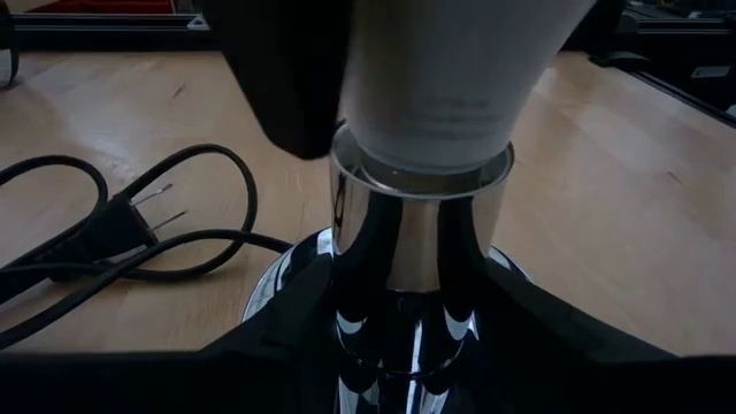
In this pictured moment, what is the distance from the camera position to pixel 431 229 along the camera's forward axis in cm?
7.5

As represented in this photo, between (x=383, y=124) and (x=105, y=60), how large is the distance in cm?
37.2

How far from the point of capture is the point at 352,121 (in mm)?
70

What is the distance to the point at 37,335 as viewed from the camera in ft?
0.395

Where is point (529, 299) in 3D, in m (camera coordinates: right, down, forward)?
(0.033, 0.019, 0.078)

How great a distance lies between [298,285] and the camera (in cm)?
8.3

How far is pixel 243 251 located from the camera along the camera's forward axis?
0.153 meters

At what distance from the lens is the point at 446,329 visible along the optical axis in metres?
0.090

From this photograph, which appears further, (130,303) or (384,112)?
(130,303)

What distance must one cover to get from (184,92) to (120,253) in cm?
16.8

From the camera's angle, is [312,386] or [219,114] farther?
[219,114]

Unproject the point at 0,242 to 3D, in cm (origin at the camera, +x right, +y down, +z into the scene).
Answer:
(-15.2, 1.3, 15.1)

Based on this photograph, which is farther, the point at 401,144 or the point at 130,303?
the point at 130,303

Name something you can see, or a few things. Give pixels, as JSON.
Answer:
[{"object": "black rubbery cord", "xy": [127, 235]}]

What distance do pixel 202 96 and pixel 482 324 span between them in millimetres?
260

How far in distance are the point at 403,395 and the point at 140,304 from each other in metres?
0.097

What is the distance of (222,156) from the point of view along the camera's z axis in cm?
20.6

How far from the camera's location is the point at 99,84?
284 millimetres
